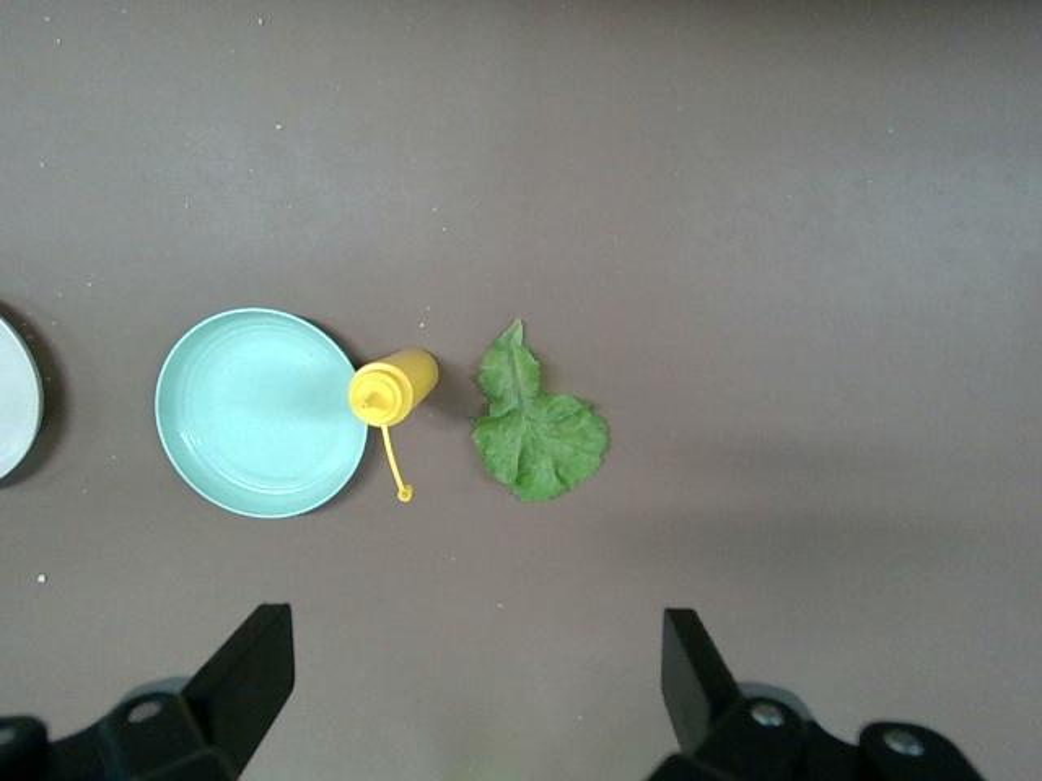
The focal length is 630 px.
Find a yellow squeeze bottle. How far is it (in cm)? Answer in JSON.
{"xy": [388, 389], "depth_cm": 44.6}
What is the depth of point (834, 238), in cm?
57.1
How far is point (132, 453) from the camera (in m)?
0.615
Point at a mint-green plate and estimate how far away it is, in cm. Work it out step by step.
Position in the image: (262, 431)
Endpoints: (235, 311), (282, 516)
Apparent span = √((282 - 235)² + (516 - 311)²) = 210 px
Physical span ≈ 19.7 cm
Distance = focal length × physical span / apparent span = 630 × 19.7 / 210 = 59.1 cm
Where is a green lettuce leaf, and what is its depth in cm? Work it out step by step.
Position in the image: (541, 443)
Endpoints: (480, 368), (577, 482)
Apparent span = √((577 - 480)² + (482 - 368)²) = 150 px
Physical span ≈ 14.4 cm
Distance = focal length × physical span / apparent span = 630 × 14.4 / 150 = 60.5 cm
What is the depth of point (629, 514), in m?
0.618
